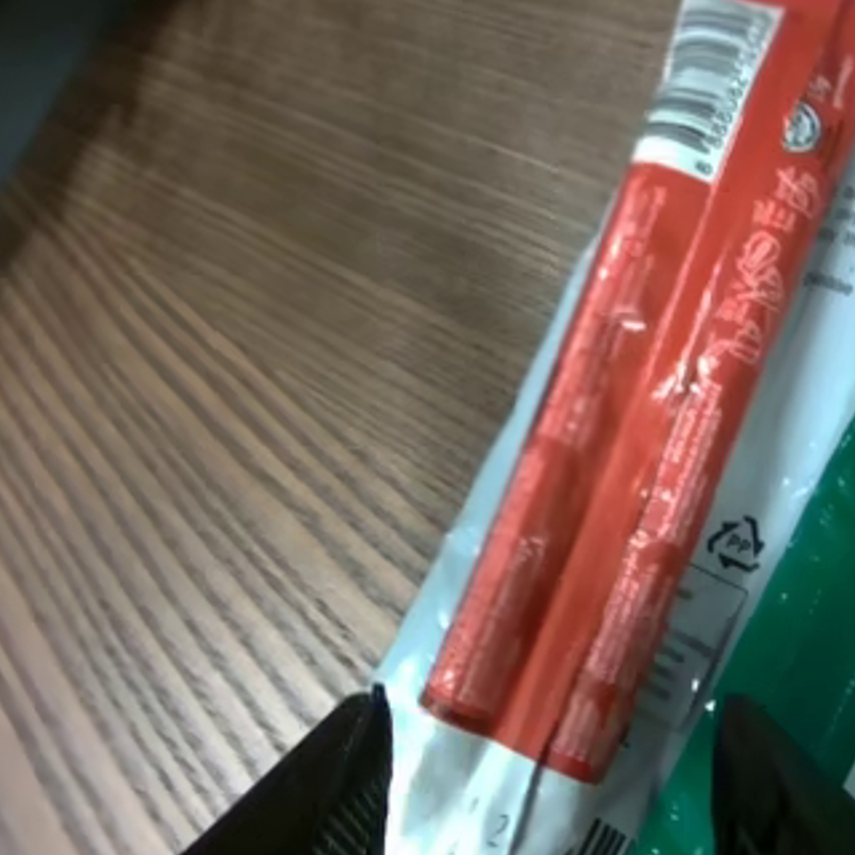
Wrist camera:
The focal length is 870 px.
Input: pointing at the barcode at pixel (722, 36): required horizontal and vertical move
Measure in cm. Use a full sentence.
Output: The sideways and vertical offset from the gripper's axis to the barcode at pixel (722, 36) is 3 centimeters right and 7 centimeters up.
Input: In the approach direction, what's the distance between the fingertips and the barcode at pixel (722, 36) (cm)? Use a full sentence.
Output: The fingertips would draw level with the barcode at pixel (722, 36) after a forward move of 7 centimeters.
